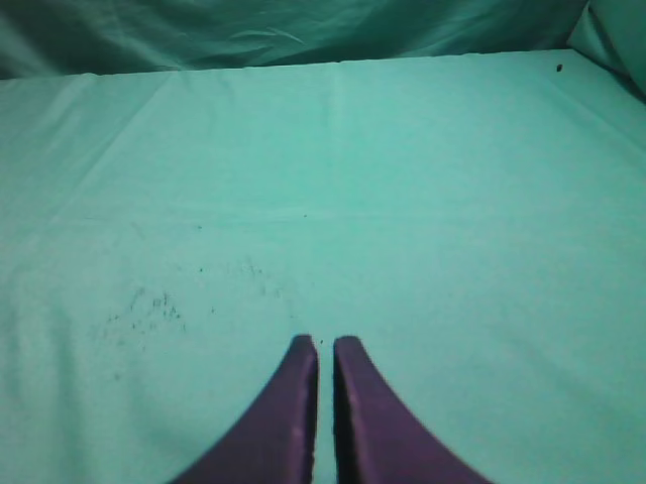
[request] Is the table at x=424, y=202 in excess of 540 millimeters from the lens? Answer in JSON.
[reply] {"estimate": false}
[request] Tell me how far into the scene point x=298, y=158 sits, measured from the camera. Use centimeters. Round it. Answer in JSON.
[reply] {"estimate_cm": 46}
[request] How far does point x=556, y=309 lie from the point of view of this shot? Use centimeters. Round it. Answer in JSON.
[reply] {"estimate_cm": 29}
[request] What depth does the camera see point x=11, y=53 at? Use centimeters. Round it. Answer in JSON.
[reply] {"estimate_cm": 71}
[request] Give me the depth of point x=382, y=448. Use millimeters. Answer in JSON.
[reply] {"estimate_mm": 72}
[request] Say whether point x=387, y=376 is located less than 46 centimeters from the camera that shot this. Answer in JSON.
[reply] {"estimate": true}
